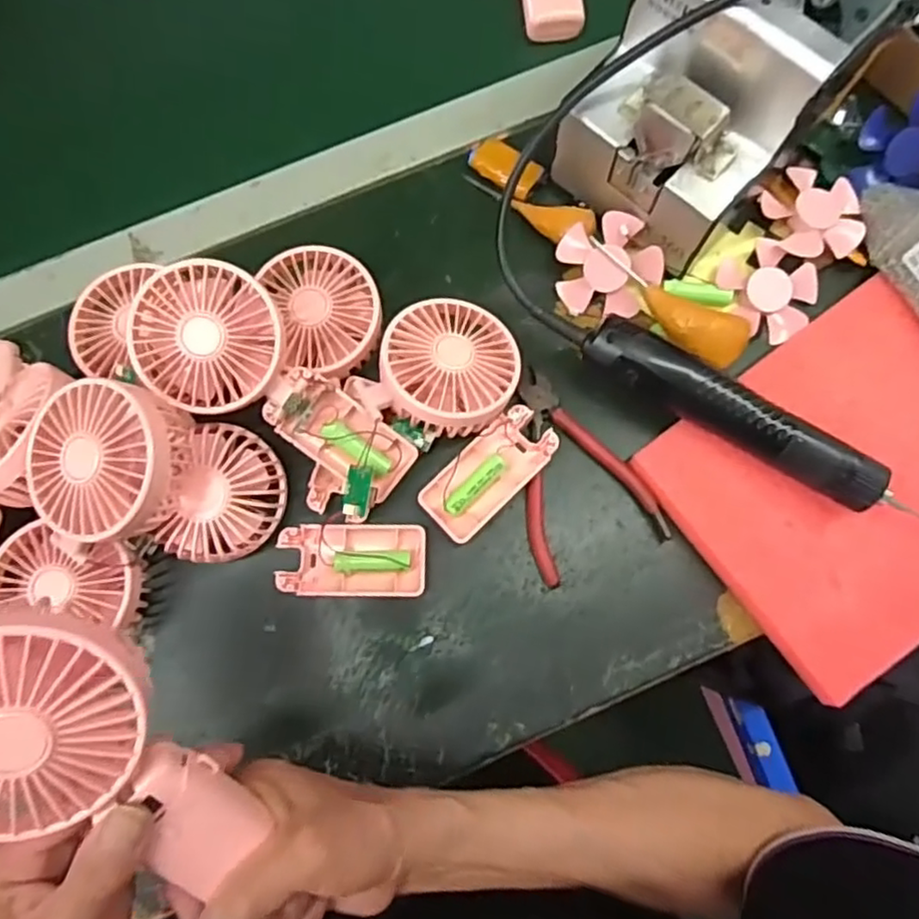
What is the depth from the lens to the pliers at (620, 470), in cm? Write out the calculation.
Opposite edges: (525, 367), (669, 539)
Real span across the line of sight ≈ 15.3 cm
Span in pixels = √((669 − 525)² + (539 − 367)²) = 224 px
Focal length ≈ 670 px
Depth = focal length × real span ÷ span in pixels = 670 × 15.3 ÷ 224 = 45.8 cm
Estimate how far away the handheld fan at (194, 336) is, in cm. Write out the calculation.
Opposite edges: (126, 336), (283, 336)
Real span across the line of sight ≈ 9.6 cm
Span in pixels = 283 − 126 = 157 px
Depth = focal length × real span ÷ span in pixels = 670 × 9.6 ÷ 157 = 41.0 cm
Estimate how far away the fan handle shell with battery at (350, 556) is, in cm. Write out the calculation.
Opposite edges: (274, 572), (426, 571)
Real span across the line of sight ≈ 10.0 cm
Span in pixels = √((426 − 274)² + (572 − 571)²) = 152 px
Depth = focal length × real span ÷ span in pixels = 670 × 10.0 ÷ 152 = 44.1 cm
